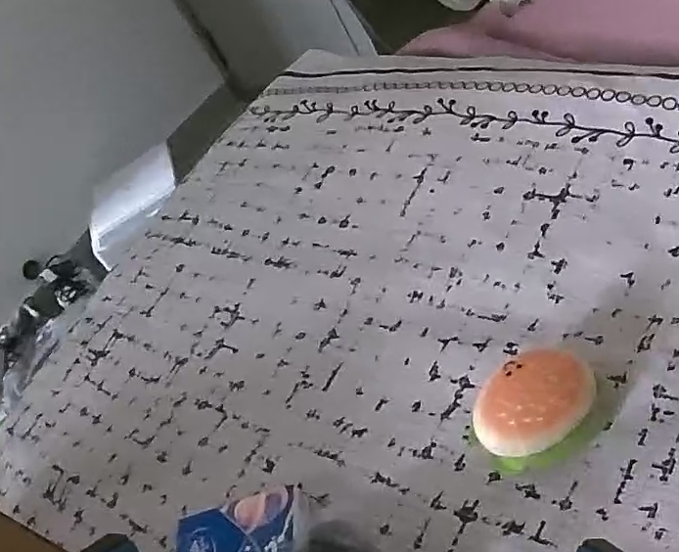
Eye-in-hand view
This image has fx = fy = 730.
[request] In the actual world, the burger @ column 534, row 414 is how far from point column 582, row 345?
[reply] Around 6.2 centimetres, point to point.
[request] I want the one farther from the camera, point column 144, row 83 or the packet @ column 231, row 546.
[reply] Farther: point column 144, row 83
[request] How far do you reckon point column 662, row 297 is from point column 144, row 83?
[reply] They're about 142.3 centimetres apart.
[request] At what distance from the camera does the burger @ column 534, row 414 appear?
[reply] About 30.3 centimetres.
